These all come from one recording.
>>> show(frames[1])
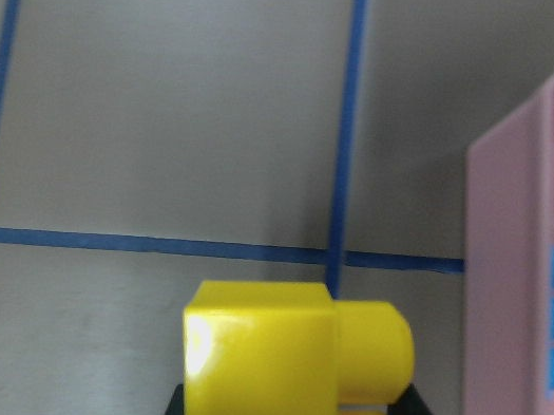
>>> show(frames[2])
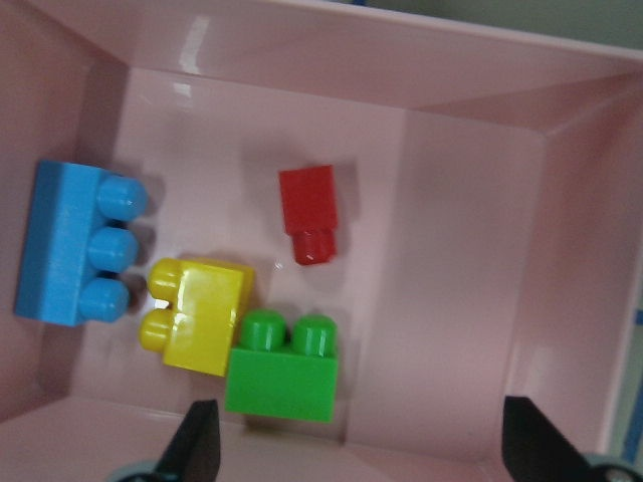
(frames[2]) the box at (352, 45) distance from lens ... 22.0 cm
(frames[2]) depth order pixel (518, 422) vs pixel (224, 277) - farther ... Pixel (224, 277)
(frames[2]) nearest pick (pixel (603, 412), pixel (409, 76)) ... Pixel (603, 412)
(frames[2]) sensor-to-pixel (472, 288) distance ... 29.6 cm
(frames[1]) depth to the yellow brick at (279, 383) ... 12.5 cm
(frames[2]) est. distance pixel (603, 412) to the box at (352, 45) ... 20.1 cm
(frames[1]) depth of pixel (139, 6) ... 33.3 cm
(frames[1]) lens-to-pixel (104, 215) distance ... 32.9 cm
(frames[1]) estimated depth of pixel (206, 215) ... 33.1 cm
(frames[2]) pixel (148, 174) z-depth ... 29.9 cm
